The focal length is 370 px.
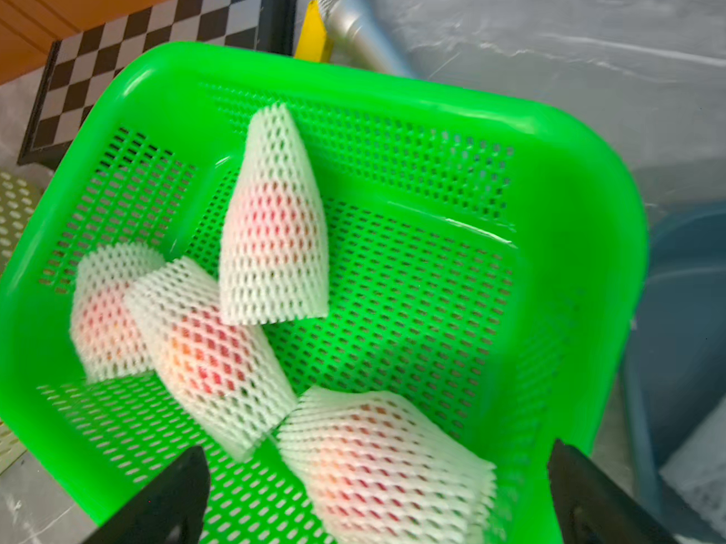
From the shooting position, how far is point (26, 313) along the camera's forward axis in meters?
0.287

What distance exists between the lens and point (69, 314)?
1.008 feet

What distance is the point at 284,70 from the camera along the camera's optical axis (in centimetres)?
23.3

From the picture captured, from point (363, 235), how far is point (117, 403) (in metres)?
0.209

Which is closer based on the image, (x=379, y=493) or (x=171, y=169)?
(x=379, y=493)

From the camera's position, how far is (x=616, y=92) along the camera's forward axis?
0.828 ft

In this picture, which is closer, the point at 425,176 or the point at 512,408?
the point at 512,408

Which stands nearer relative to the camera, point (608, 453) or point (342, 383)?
point (608, 453)

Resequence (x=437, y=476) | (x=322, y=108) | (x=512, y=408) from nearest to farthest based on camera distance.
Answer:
(x=437, y=476)
(x=512, y=408)
(x=322, y=108)

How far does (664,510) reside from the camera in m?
0.176

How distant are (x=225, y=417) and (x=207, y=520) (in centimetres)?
5.2

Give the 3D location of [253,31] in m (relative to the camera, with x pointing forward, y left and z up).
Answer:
(0.342, 0.100, 0.209)

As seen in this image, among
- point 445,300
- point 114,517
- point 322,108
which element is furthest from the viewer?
point 445,300

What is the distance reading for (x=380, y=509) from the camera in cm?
17.6

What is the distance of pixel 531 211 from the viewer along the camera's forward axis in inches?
8.34

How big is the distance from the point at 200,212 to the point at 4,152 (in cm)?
37.0

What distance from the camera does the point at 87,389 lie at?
28.2 centimetres

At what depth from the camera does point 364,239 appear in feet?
0.961

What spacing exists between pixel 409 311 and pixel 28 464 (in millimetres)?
385

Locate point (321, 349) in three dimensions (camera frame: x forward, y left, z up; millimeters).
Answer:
(286, 31, -53)

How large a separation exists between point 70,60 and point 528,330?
55.4cm

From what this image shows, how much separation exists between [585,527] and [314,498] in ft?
0.512

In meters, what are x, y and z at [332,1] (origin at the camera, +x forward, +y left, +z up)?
(0.303, 0.025, 0.211)
